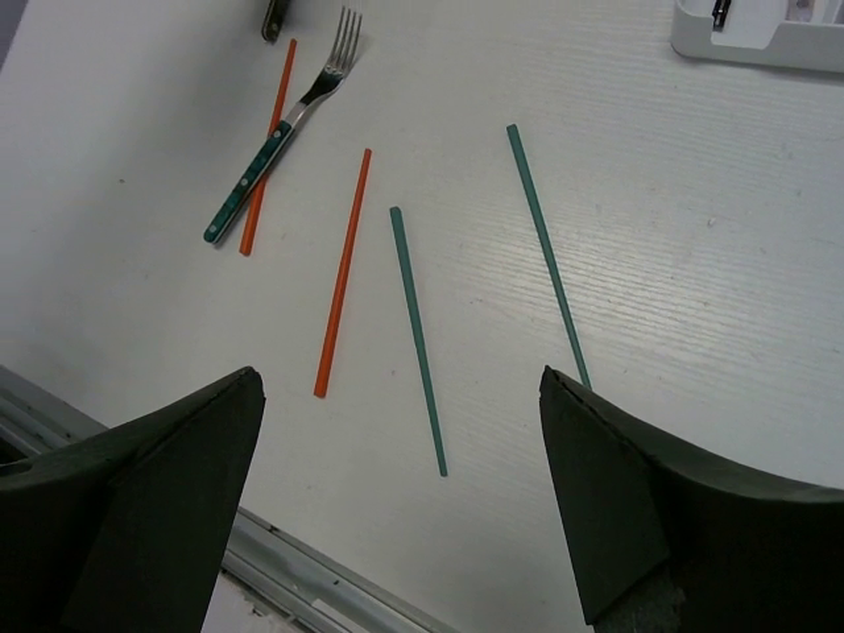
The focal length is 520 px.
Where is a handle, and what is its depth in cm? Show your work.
Location: (282, 132)
Opposite edges: (207, 242), (289, 124)
Span in the image = √((289 - 207)² + (242 - 124)²) = 144 px
Actual span ≈ 11.5 cm
Distance from the camera = focal length × actual span / span in the image = 520 × 11.5 / 144 = 41.5 cm
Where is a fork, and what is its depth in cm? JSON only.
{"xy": [340, 60], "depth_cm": 41.2}
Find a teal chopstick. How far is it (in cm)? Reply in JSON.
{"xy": [520, 157], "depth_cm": 34.7}
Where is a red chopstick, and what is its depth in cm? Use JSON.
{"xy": [321, 388], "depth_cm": 37.1}
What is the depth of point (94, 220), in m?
0.485
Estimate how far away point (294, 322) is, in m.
0.390
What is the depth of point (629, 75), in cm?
33.2
